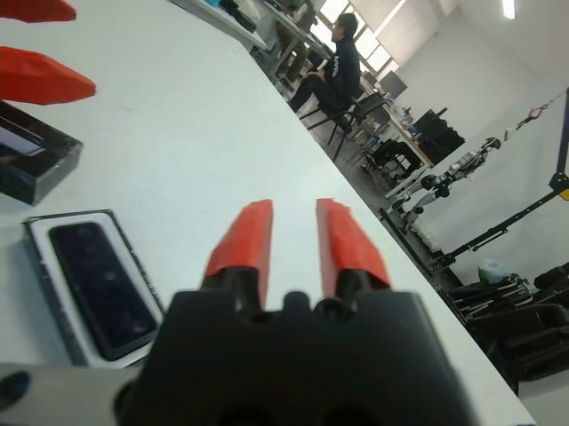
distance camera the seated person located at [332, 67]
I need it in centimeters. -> 275.8 centimeters
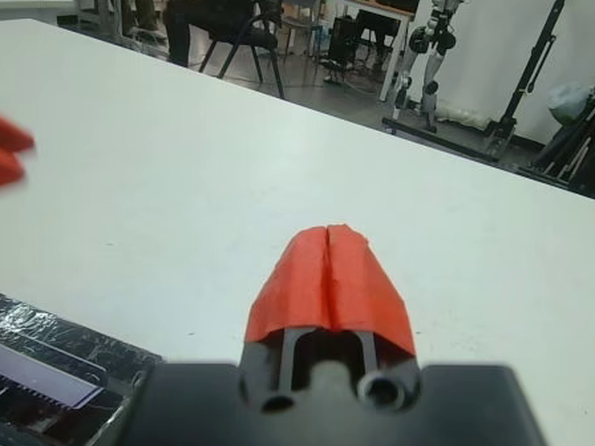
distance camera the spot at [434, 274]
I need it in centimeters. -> 33.4 centimeters
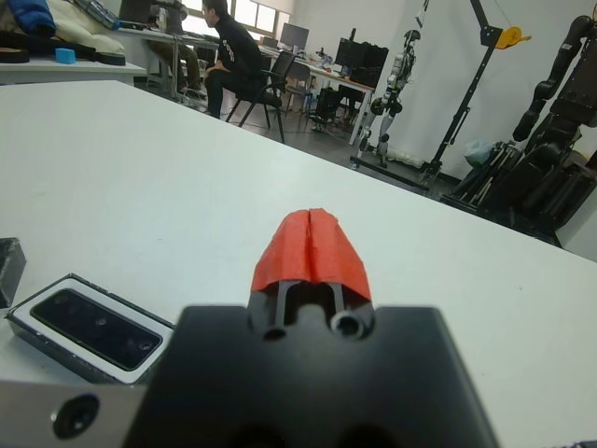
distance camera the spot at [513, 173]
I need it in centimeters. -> 166.6 centimeters
